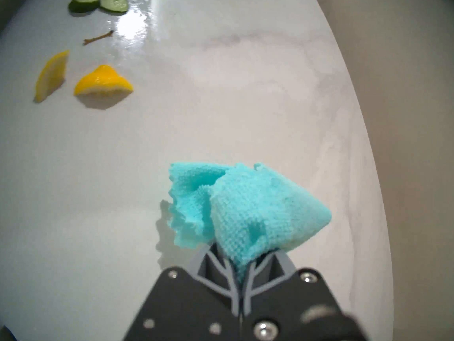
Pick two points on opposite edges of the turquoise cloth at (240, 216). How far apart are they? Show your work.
True span ≈ 8.3 cm
Endpoints: (169, 174), (294, 248)
Span in the image = √((294 − 169)² + (248 − 174)²) = 145 px
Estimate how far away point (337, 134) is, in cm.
40.8
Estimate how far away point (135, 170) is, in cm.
13.5
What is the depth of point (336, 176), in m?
0.361
